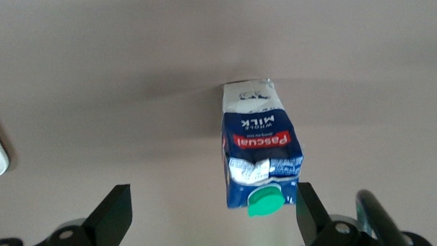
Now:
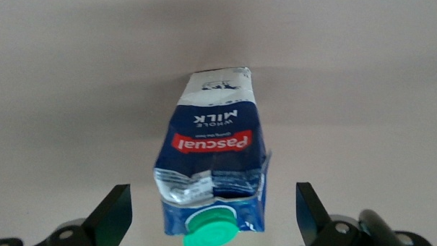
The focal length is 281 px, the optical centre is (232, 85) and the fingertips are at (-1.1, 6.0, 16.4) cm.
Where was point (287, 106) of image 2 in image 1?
[301, 110]
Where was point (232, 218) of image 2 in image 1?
[280, 193]
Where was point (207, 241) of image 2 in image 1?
[263, 209]
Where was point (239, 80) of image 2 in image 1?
[268, 91]
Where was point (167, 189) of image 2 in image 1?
[239, 173]
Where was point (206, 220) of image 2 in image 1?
[263, 194]
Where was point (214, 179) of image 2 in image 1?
[271, 165]
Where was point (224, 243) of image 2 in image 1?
[274, 211]
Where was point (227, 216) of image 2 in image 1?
[277, 191]
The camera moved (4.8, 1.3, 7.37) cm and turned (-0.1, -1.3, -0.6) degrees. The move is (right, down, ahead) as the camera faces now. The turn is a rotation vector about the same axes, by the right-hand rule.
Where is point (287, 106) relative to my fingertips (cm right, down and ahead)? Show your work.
In image 1: (301, 110)
Lens distortion: small
Corrected for the turn = (301, 110) rotated by (0.1, 1.3, 0.6) degrees = (308, 110)
Shift in x = 308 - 287 = 21 px
Pixels from centre = 308 - 232 = 76 px
Depth = (focal length * move right - pixels from centre * move ahead) / shift = (281 * 4.8 - 76 * 7.37) / 21 = (1348.8 - 560.12) / 21 = 788.68 / 21 = 37.6 cm
Right of the camera = (x - centre x) * depth / focal length = (287 - 232) * 37.6 / 281 = 7.4 cm
Down from the camera = (y - centre y) * depth / focal length = (106 - 85) * 37.6 / 281 = 2.8 cm
Offset = (right, down, depth) - fingertips = (7.4, 2.8, 37.6) - (-1.1, 6.0, 16.4) = (8.5, -3.2, 21.2) cm
Between the fingers? no
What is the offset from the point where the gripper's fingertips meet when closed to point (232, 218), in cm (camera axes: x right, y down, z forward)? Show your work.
In image 1: (280, 193)
Lens distortion: small
Corrected for the turn = (280, 193) rotated by (0.1, 1.3, 0.6) degrees = (285, 193)
Shift in x = 285 - 232 = 53 px
Pixels from centre = 285 - 232 = 53 px
Depth = (focal length * move right - pixels from centre * move ahead) / shift = (281 * 4.8 - 53 * 7.37) / 53 = (1348.8 - 390.61) / 53 = 958.19 / 53 = 18.1 cm
Right of the camera = (x - centre x) * depth / focal length = (232 - 232) * 18.1 / 281 = 0.0 cm
Down from the camera = (y - centre y) * depth / focal length = (218 - 85) * 18.1 / 281 = 8.6 cm
Offset = (right, down, depth) - fingertips = (0.0, 8.6, 18.1) - (-1.1, 6.0, 16.4) = (1.1, 2.6, 1.7) cm
Between the fingers? no
